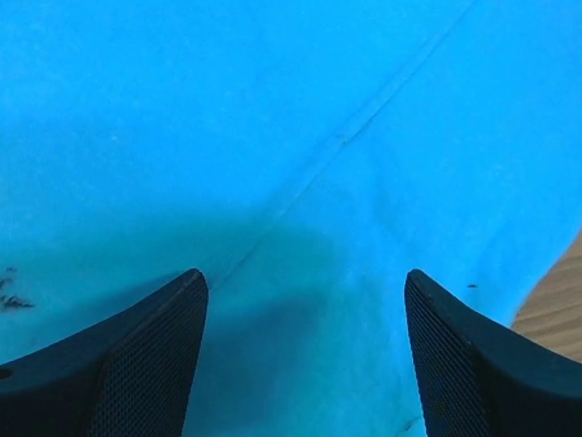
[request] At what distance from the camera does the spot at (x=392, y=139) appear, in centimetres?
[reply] Estimated at 18.0 centimetres.
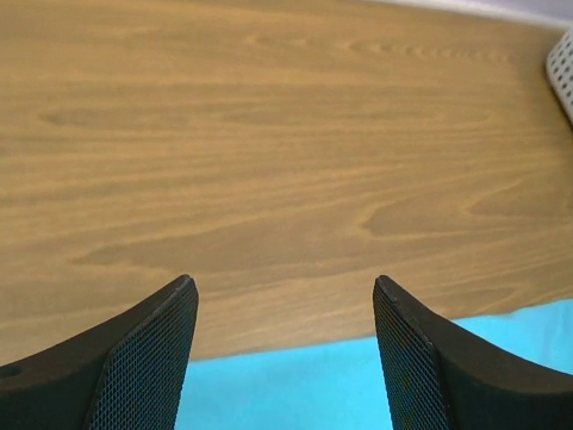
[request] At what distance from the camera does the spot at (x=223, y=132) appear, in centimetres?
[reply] Estimated at 32.7 centimetres.
